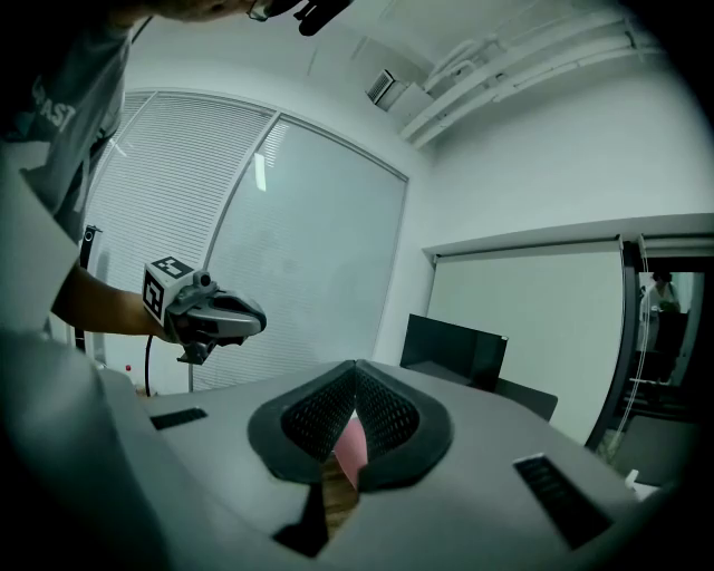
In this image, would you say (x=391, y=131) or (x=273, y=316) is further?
(x=391, y=131)

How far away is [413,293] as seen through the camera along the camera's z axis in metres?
1.320

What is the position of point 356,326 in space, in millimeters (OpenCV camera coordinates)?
(-5, 305, 1096)

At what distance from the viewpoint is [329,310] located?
3.329 feet

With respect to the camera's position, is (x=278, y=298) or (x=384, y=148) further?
(x=384, y=148)

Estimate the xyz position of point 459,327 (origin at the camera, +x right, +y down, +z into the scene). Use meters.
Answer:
(0.497, 0.229, 0.733)

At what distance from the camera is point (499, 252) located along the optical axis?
904 mm

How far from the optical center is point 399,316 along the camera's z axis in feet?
4.127

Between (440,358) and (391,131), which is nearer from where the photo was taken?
(440,358)

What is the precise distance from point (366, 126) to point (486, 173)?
1.044 metres

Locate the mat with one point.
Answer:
[350,443]

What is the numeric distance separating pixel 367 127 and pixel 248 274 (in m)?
1.489

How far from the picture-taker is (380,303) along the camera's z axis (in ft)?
3.890

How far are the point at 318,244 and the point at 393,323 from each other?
2.556 ft

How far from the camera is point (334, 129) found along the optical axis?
97.9cm

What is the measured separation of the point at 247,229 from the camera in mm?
803

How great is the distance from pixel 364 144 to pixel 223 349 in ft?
5.617

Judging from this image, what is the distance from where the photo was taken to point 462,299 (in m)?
1.095
